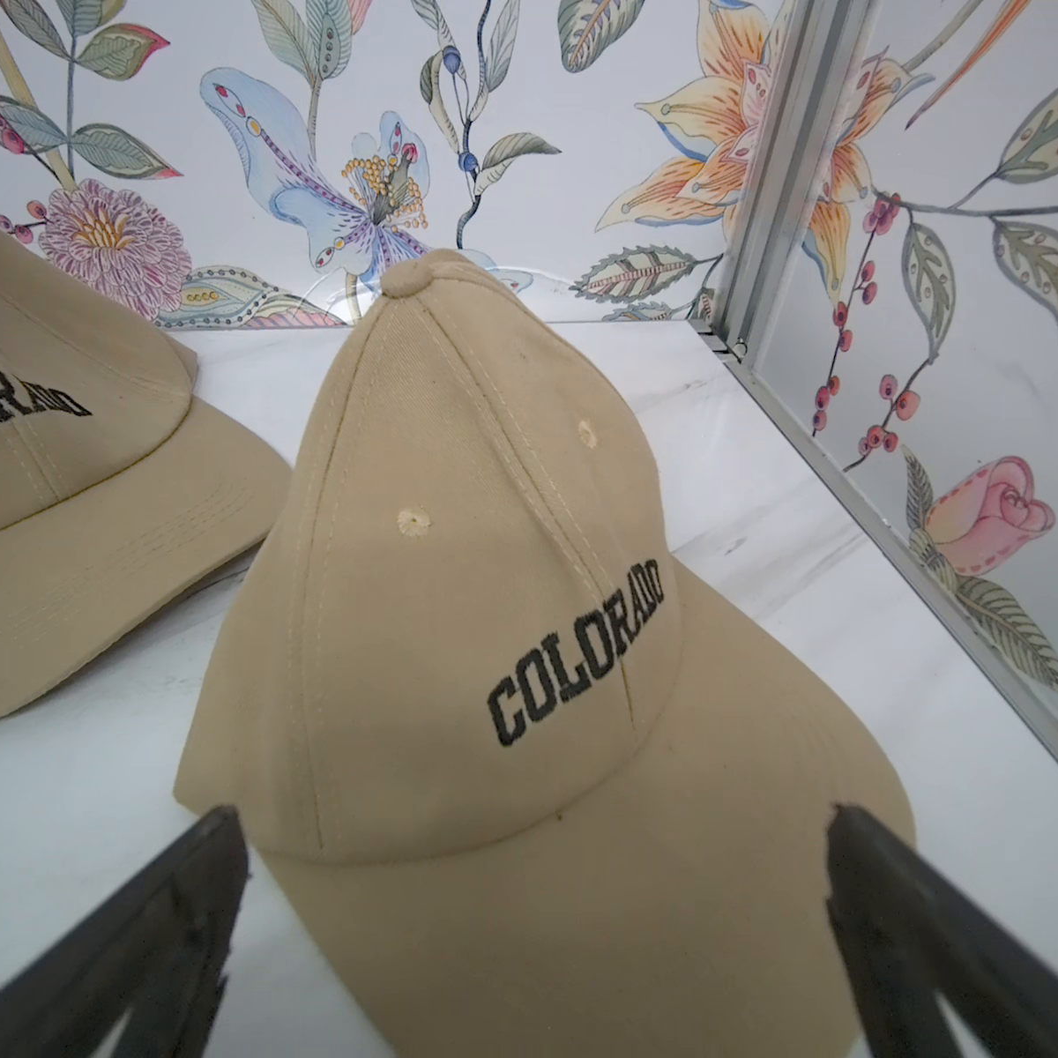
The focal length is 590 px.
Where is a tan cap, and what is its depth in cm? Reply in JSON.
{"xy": [532, 765], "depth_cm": 16.1}
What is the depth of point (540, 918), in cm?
15.3
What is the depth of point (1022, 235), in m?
0.301
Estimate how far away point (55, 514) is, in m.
0.231
